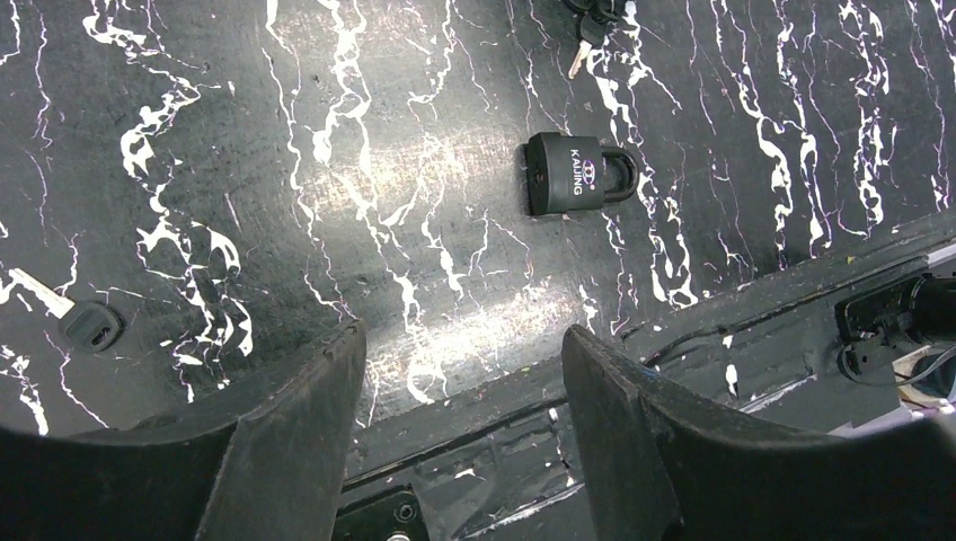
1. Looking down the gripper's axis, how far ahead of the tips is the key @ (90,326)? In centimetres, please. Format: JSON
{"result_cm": 7.3}
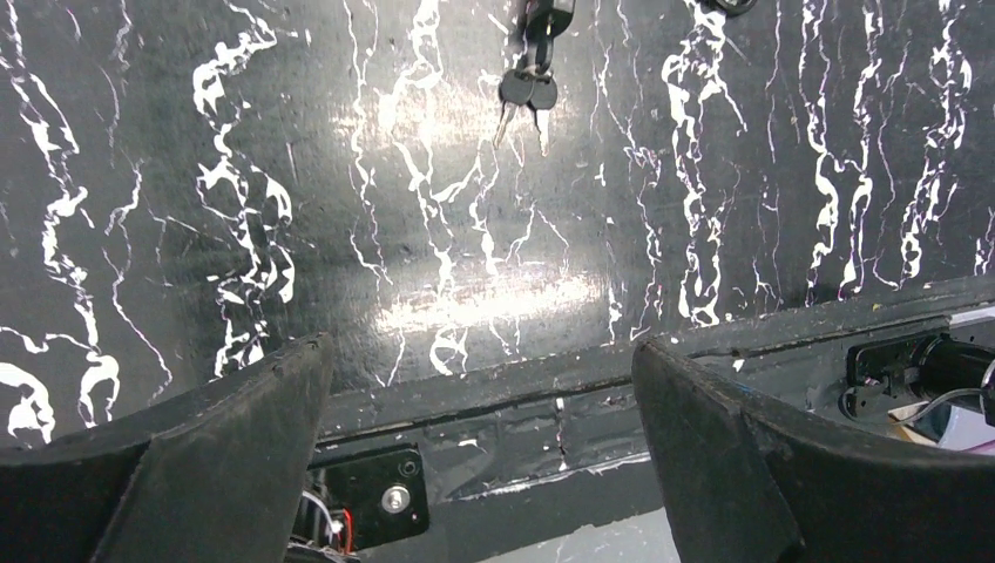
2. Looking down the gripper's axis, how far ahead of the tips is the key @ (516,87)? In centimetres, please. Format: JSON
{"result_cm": 24.3}
